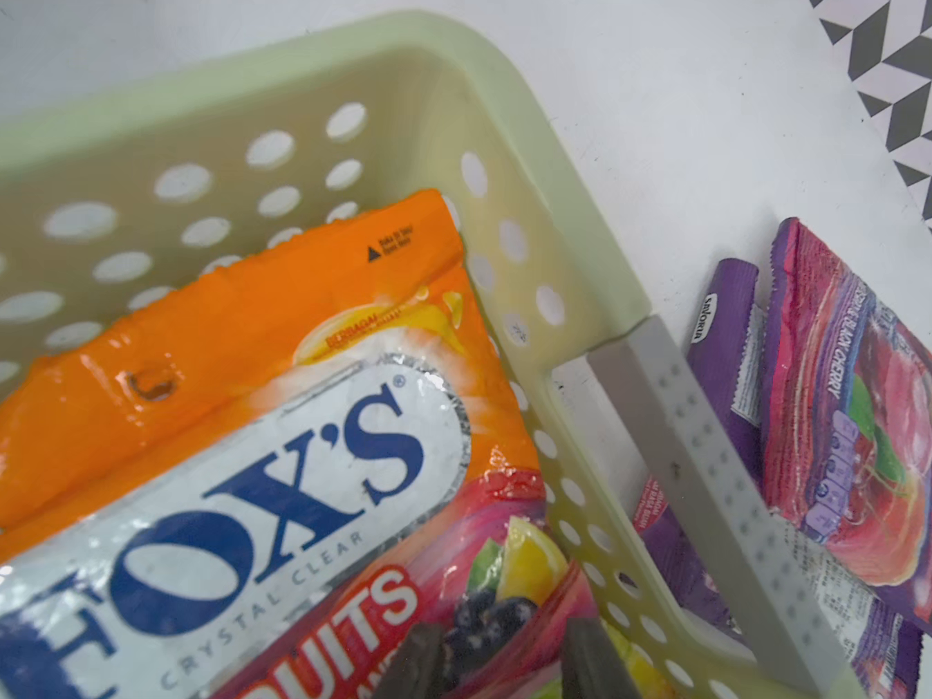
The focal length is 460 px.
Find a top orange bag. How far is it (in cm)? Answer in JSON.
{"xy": [223, 443], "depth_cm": 9.4}
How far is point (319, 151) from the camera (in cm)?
9.3
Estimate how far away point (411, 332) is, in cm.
11.0
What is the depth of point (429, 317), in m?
0.113
